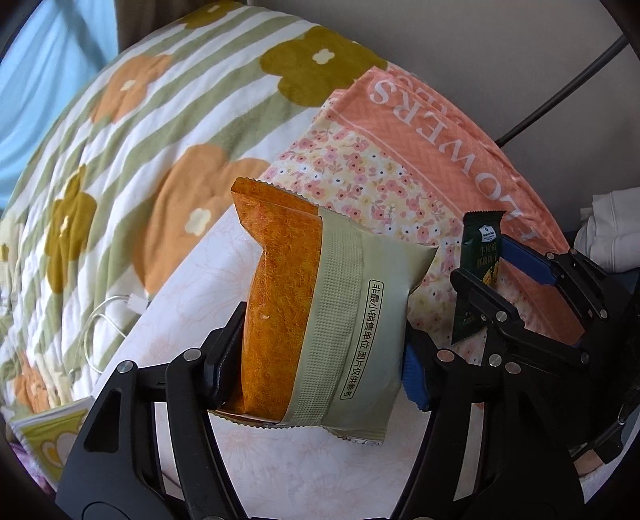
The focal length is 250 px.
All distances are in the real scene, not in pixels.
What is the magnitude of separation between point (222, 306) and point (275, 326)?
105 mm

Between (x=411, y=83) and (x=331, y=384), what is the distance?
237mm

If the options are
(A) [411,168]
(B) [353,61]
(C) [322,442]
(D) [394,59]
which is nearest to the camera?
(C) [322,442]

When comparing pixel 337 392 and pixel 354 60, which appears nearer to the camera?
pixel 337 392

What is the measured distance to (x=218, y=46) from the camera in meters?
0.45

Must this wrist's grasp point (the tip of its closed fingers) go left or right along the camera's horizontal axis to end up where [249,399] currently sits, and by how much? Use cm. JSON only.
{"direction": "left", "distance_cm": 2.3}

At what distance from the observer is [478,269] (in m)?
0.14

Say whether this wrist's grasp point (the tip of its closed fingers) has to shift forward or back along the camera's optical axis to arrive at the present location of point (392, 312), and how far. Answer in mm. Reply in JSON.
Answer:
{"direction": "back", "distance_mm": 47}

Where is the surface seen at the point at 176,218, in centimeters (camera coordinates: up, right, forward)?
(4.6, -24.0, 36.1)

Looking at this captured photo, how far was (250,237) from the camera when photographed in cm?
17.5

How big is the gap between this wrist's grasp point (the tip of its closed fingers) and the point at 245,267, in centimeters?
6.8

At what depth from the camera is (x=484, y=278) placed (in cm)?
14.8

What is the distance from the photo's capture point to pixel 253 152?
0.39 meters

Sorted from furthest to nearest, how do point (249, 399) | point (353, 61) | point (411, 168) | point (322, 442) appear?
1. point (353, 61)
2. point (411, 168)
3. point (322, 442)
4. point (249, 399)

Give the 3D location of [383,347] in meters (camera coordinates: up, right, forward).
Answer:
(-0.037, 0.023, 0.082)

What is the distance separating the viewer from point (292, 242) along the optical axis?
82 millimetres

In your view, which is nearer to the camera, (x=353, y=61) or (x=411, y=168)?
(x=411, y=168)

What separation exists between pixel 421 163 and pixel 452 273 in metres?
0.11

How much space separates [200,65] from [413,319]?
0.67 m

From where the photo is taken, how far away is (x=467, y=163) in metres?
0.17

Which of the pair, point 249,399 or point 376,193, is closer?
point 249,399

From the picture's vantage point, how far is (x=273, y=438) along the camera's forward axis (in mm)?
141

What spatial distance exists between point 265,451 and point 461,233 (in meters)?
0.24

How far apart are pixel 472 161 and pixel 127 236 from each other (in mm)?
485

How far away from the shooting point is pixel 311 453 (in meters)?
0.14

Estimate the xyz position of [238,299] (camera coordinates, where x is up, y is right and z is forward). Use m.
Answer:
(-0.038, -0.057, 0.164)

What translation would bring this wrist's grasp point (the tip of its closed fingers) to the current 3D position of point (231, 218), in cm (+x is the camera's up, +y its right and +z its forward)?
(5.6, -6.9, 5.6)
